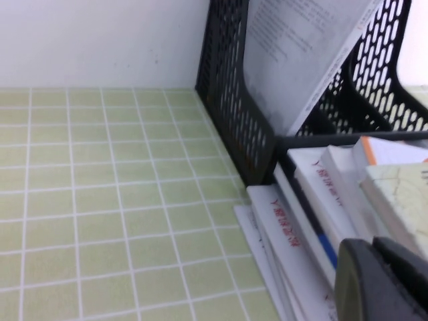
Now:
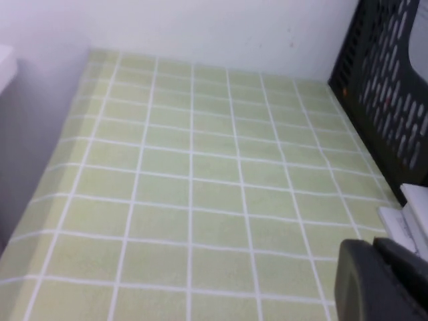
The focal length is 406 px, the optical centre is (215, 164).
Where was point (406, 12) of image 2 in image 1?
[238, 41]
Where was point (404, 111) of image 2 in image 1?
[246, 124]
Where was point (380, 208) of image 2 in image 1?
[234, 207]
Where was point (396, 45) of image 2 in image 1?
[235, 68]
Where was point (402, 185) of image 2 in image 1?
[247, 187]
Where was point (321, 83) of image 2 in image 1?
[189, 90]
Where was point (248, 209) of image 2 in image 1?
[128, 233]
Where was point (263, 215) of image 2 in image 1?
[141, 235]
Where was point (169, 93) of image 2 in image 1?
[46, 127]
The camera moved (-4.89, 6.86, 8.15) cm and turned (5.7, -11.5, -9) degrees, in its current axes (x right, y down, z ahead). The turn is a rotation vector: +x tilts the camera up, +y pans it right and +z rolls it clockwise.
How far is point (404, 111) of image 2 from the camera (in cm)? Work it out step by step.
In image 1: (246, 124)
Lens distortion: small
Without the rotation = (246, 124) rotated by (-5.7, 11.5, 9) degrees = (333, 176)
Parallax in x = 333 - 404 = -71 px
Pixels from centre = 333 - 215 = 118 px
Depth = (focal length * move right - pixels from centre * move ahead) / parallax = (406 * (-4.89) - 118 * 8.15) / (-71) = (-1985.34 - 961.7) / (-71) = -2947.04 / (-71) = 41.5 cm
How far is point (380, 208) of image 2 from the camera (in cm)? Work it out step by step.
In image 1: (234, 207)
Lens distortion: small
Without the rotation = (234, 207) rotated by (-5.7, 11.5, 9) degrees = (308, 259)
Parallax in x = 308 - 380 = -72 px
Pixels from centre = 308 - 215 = 93 px
Depth = (focal length * move right - pixels from centre * move ahead) / parallax = (406 * (-4.89) - 93 * 8.15) / (-72) = (-1985.34 - 757.95) / (-72) = -2743.29 / (-72) = 38.1 cm
